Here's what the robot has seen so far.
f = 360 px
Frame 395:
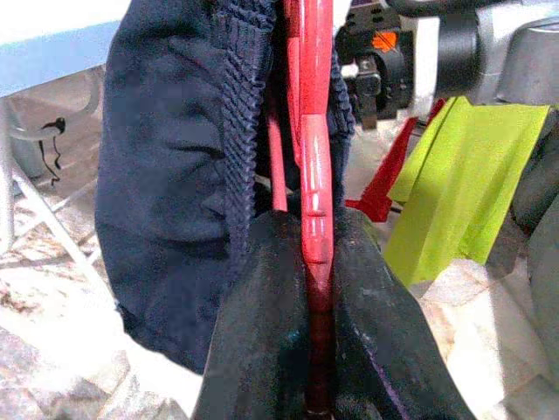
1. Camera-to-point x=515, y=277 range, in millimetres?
1112
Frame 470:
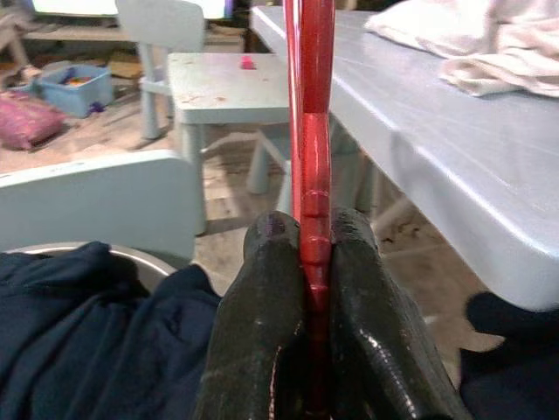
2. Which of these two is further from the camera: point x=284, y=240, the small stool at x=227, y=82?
small stool at x=227, y=82
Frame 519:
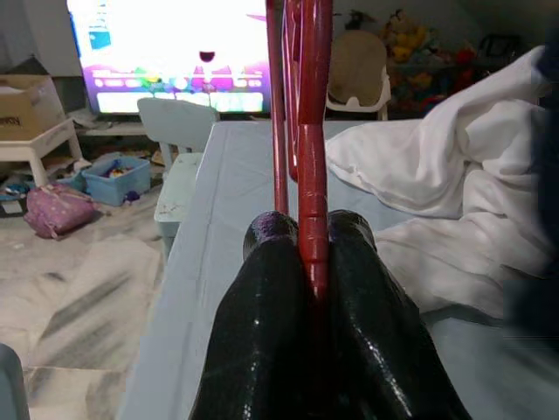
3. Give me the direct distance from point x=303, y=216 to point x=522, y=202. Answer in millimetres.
236
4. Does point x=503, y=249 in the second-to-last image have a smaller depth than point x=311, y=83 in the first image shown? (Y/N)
N.
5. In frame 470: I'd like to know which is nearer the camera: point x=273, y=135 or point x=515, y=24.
point x=515, y=24
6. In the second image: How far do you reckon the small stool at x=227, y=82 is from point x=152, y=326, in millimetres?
972
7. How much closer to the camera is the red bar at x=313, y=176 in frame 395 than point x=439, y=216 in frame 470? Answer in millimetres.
200
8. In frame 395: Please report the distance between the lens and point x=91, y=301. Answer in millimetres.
896
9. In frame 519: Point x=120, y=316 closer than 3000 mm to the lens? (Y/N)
Y.
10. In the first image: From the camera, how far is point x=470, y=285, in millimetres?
1071
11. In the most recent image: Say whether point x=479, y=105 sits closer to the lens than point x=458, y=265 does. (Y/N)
N.
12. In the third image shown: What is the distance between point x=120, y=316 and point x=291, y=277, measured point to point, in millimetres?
1255
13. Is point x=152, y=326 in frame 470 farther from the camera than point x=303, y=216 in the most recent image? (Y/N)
Y.
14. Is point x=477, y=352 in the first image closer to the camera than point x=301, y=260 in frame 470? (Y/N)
N.
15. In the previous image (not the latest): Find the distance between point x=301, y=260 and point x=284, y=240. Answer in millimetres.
6
